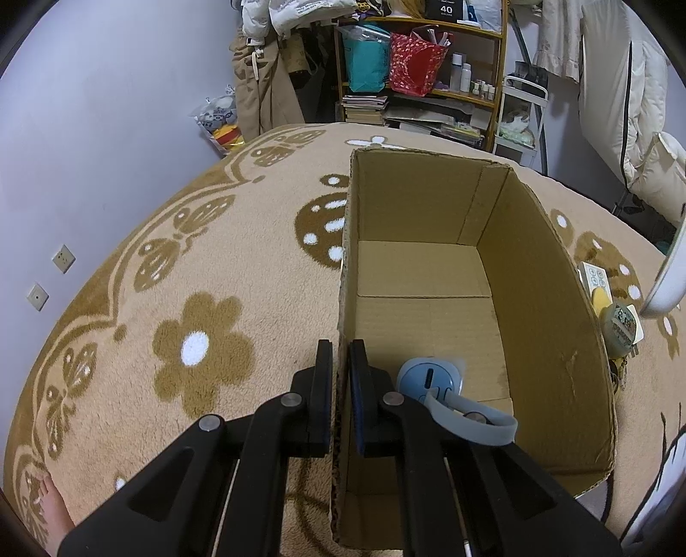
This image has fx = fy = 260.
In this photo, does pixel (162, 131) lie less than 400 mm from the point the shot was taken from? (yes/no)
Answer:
No.
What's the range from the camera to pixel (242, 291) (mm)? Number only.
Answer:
245
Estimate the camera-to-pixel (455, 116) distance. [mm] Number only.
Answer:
903
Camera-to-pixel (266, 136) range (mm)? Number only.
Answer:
531
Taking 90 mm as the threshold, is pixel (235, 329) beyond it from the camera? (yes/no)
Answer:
Yes.
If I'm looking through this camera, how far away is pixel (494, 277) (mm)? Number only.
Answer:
221
